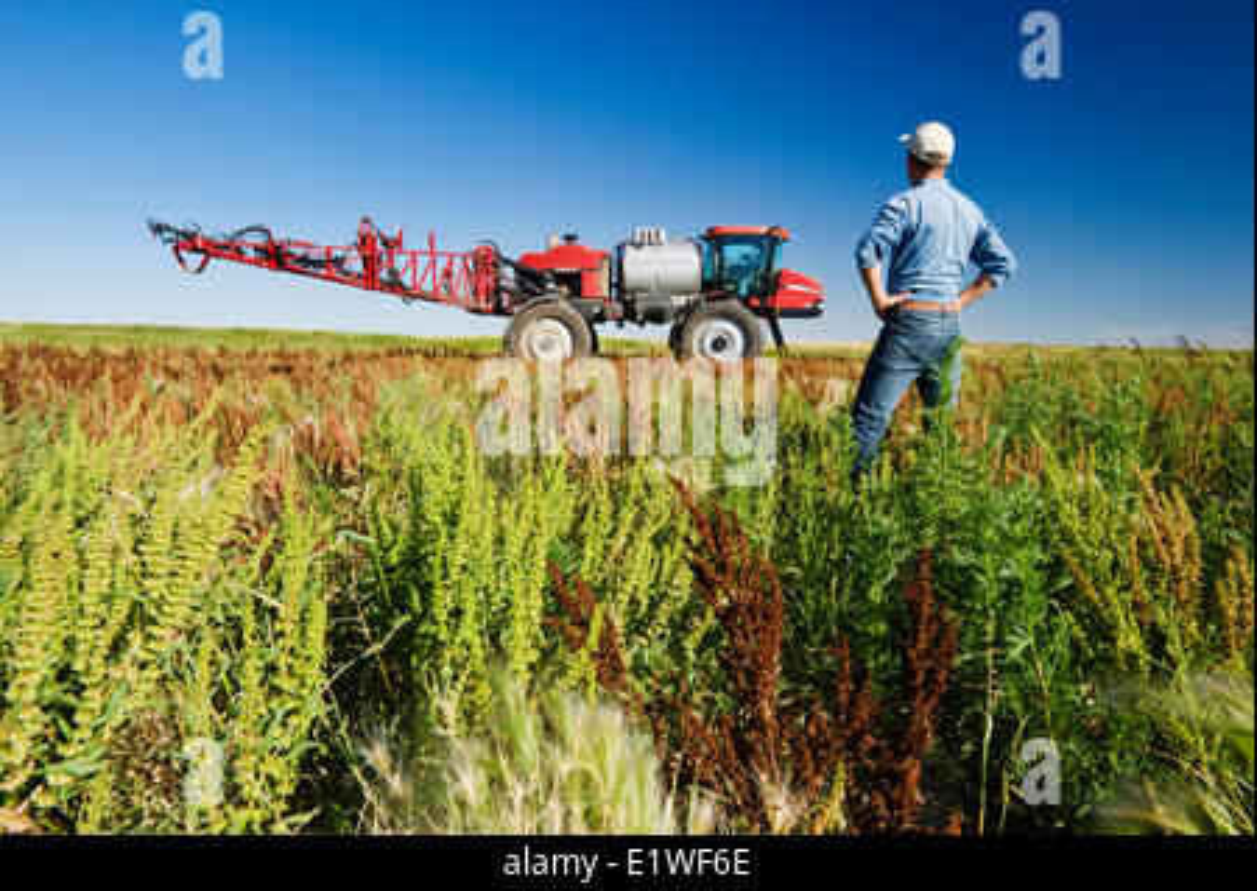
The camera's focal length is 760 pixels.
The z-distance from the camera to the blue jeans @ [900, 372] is 305.5 centimeters.
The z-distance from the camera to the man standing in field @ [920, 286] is 301.7 centimeters.
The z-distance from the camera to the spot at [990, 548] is 167.0 centimeters.
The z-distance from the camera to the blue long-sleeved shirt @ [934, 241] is 298.9 centimeters.
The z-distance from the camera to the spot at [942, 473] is 199.9 centimeters.
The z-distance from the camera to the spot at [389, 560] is 182.0 centimeters.
